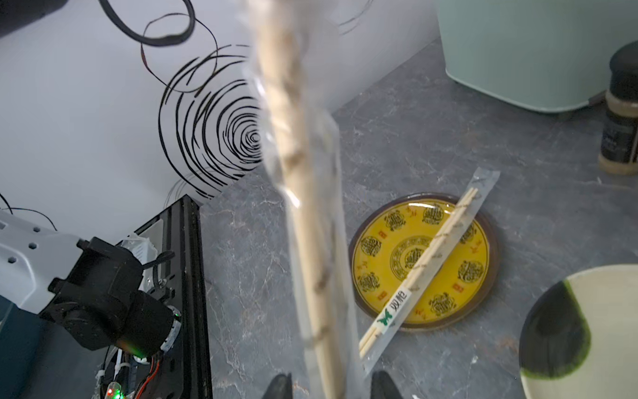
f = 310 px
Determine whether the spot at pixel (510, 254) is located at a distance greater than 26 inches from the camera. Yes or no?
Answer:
No
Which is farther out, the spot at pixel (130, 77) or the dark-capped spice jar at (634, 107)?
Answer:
The spot at pixel (130, 77)
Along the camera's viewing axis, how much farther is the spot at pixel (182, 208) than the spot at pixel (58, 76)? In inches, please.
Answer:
Approx. 5.4 inches
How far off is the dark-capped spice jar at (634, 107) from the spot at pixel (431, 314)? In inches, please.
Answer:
Approx. 8.7 inches
